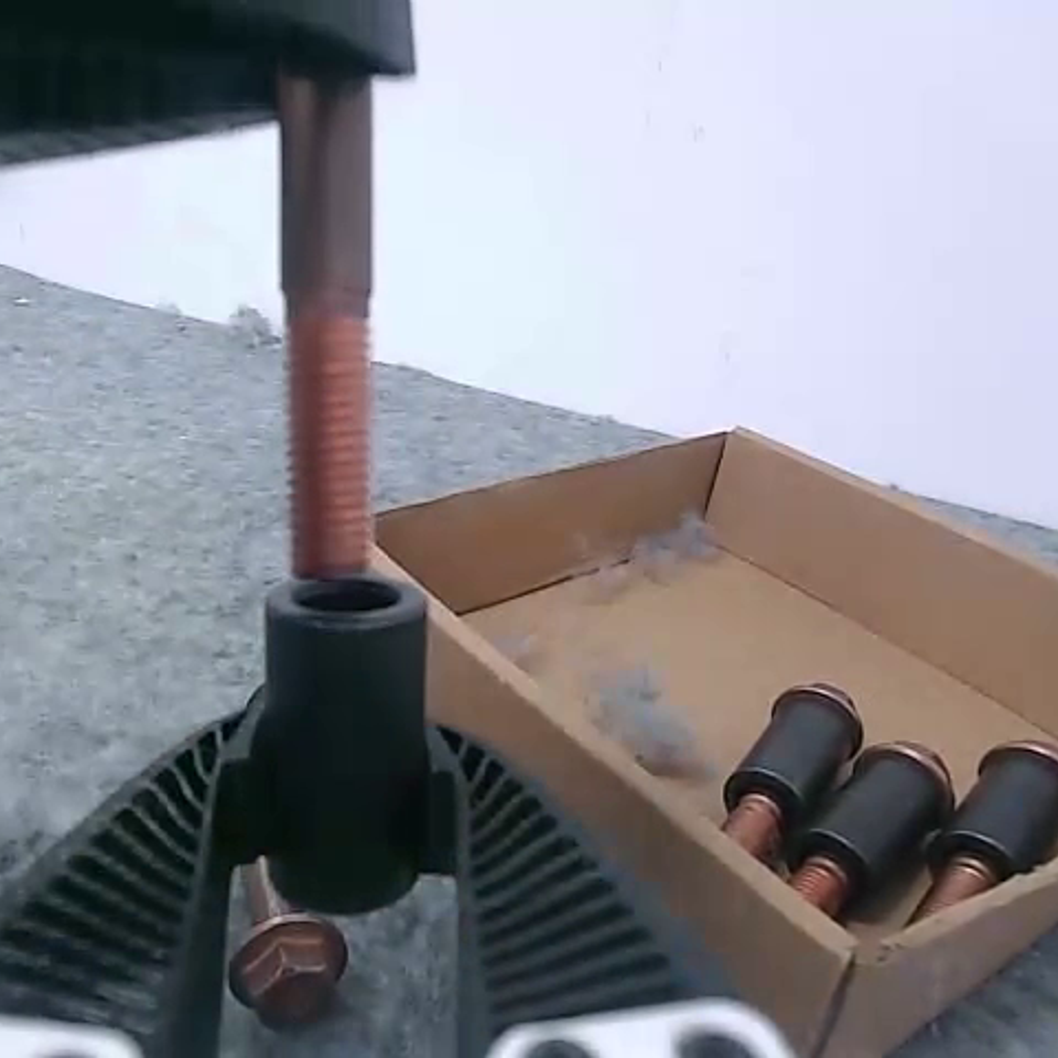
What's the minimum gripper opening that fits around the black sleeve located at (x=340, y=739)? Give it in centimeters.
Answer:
2.0 cm
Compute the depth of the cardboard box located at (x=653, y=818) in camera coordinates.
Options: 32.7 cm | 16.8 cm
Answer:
16.8 cm
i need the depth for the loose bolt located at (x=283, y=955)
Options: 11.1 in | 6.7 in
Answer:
6.7 in
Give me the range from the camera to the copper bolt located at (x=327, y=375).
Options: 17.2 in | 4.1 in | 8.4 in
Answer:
4.1 in
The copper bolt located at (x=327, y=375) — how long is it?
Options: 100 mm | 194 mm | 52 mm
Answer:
52 mm
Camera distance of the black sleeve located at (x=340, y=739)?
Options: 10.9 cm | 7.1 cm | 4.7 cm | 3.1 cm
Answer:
10.9 cm
